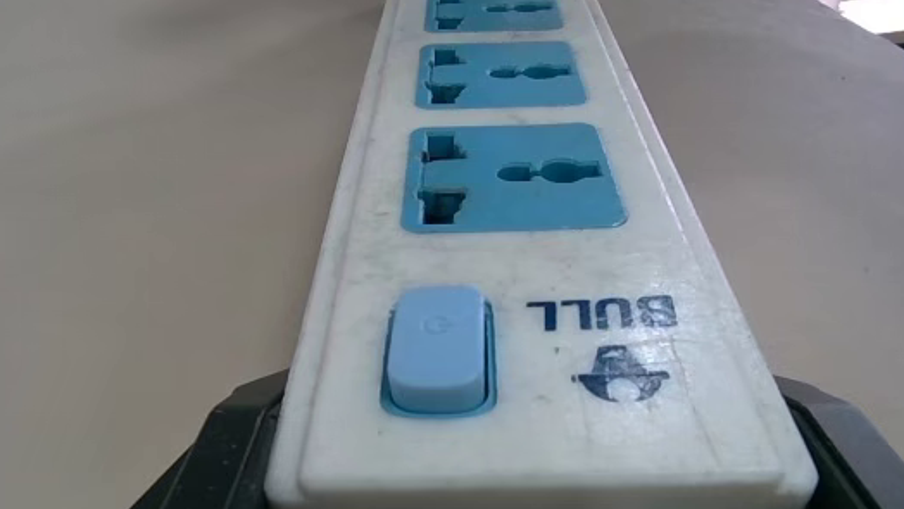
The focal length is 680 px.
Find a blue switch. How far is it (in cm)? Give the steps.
Pixel: (437, 359)
Edge pixels: (389, 347), (487, 352)
Span in pixels = sqrt((487 - 389)**2 + (352 - 347)**2) = 98 px
Real span ~ 1.1 cm
Distance = focal length * real span / span in pixels = 680 * 1.1 / 98 = 7.6 cm
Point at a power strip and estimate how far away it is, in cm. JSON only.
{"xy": [537, 420], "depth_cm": 7.1}
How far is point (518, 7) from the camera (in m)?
0.17
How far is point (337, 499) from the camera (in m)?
0.07
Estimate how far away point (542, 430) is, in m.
0.07
